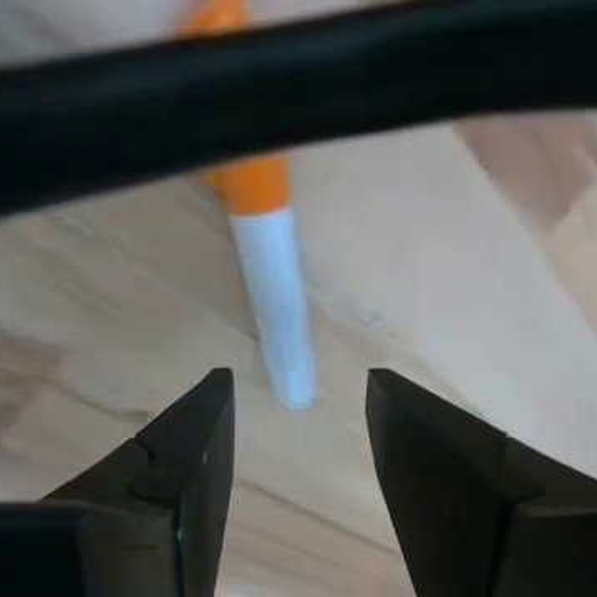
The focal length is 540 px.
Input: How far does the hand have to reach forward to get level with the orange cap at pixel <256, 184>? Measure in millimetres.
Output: 5 mm
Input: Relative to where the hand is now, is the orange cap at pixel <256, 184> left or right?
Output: left
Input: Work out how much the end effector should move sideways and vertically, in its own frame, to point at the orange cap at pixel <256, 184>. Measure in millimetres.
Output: left by 10 mm; up by 42 mm
